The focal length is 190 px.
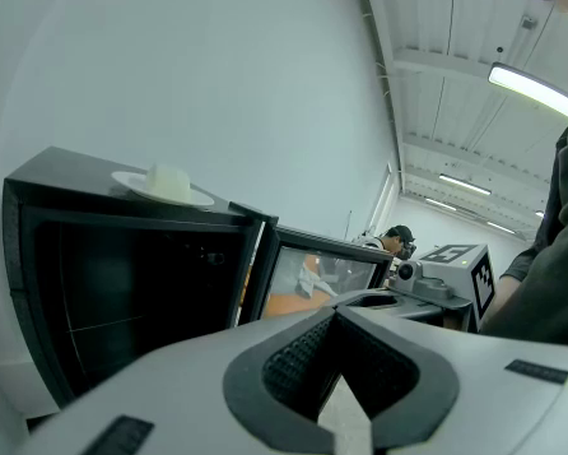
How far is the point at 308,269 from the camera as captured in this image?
1.428ft

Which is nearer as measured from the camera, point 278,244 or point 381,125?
point 278,244

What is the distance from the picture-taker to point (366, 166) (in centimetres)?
225.1

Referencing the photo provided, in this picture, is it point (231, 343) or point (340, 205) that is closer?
point (231, 343)

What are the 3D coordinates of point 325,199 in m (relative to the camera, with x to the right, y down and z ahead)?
(0.377, -0.258, 1.733)

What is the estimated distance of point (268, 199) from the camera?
1.186m

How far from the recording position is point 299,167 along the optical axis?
128.5cm

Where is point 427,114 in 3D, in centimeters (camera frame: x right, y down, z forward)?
(203.0, -167.7, 201.2)

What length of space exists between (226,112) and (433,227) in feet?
18.152

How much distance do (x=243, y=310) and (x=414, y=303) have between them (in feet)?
1.120

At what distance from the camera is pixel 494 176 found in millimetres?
2234

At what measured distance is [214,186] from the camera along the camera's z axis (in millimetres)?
880

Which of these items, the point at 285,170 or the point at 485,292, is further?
the point at 285,170

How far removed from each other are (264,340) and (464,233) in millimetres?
6067

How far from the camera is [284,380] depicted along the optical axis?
0.238 ft

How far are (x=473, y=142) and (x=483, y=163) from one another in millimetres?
533

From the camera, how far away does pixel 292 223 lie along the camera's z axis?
1474mm

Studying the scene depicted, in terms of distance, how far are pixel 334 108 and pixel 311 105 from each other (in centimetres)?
30.8

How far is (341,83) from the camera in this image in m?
1.226

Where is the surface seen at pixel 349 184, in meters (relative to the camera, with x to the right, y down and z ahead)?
(0.732, -0.491, 2.046)

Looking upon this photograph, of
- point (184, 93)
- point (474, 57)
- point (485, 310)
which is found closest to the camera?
point (485, 310)

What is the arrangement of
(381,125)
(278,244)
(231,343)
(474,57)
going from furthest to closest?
(381,125) → (474,57) → (278,244) → (231,343)

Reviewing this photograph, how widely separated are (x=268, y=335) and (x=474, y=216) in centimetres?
598.2
